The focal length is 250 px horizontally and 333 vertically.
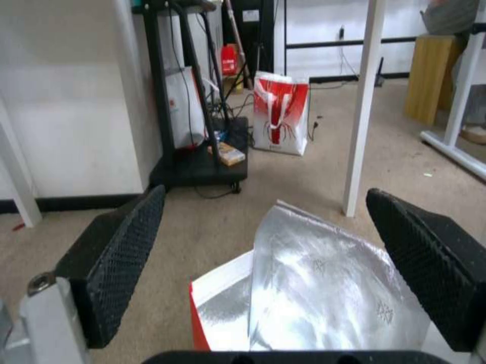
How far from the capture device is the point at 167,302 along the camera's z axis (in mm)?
647

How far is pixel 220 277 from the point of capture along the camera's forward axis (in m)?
0.285

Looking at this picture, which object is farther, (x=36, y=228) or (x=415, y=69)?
(x=415, y=69)

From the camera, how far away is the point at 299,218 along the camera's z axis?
1.210ft

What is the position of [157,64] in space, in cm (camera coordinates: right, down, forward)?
(-32.7, -34.3, 92.3)

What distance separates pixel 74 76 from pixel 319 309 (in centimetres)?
92.6

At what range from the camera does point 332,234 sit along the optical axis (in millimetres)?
341

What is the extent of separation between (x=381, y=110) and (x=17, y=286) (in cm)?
218.0

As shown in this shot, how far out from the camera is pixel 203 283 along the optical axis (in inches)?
10.77

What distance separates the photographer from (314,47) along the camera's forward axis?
254.0 centimetres

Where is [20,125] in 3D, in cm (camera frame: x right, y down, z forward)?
(-81.4, -16.4, 88.4)

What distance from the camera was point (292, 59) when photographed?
2.704m

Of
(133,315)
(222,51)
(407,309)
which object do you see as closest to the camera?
(407,309)

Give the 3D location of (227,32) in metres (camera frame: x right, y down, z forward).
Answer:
(-0.168, -1.217, 2.602)

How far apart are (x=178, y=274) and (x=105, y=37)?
61.6 centimetres

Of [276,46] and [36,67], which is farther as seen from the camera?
[276,46]

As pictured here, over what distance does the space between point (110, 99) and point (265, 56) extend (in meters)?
2.094

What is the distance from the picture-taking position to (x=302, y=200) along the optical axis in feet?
3.240

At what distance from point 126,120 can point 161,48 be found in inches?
9.74

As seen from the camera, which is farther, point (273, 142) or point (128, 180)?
point (273, 142)

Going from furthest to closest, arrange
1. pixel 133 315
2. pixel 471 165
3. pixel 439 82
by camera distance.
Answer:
pixel 439 82, pixel 471 165, pixel 133 315

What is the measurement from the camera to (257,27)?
2.542m

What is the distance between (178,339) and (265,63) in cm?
248.6
